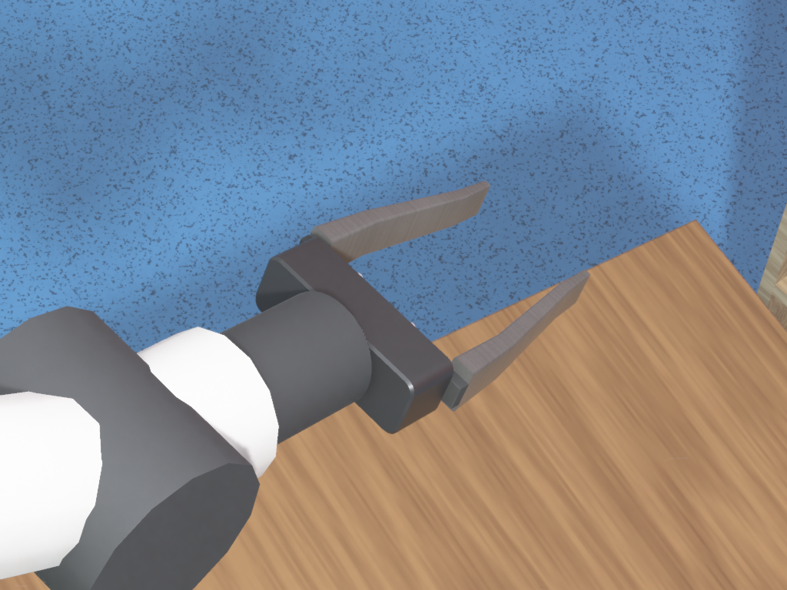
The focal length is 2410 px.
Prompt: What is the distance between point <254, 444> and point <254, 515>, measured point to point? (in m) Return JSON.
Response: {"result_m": 0.46}

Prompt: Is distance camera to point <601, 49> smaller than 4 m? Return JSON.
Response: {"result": true}

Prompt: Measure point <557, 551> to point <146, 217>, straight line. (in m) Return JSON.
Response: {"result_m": 1.13}

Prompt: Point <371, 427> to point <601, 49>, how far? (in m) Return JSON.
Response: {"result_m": 1.26}

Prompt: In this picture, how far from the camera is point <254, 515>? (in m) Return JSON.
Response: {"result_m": 1.43}

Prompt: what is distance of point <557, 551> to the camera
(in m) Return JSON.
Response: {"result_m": 1.43}

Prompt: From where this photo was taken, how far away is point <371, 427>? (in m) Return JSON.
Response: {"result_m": 1.47}

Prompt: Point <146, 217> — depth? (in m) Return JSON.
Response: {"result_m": 2.48}

